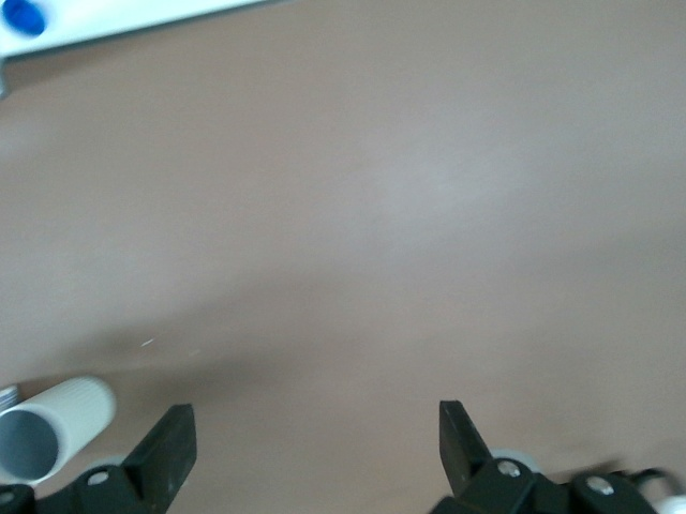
> In three-dimensional space, how far apart are pixel (84, 250) and pixel (101, 125)?
a. 0.154 m
b. 0.094 m
c. 0.057 m
a.
> Depth reading at pixel (101, 125)?
a. 0.889 m
b. 0.283 m
c. 0.501 m
d. 1.577 m
c.
> Guess how far pixel (97, 198) is from the lens.
a. 4.494 m
b. 0.506 m
c. 1.048 m
d. 2.170 m
b.
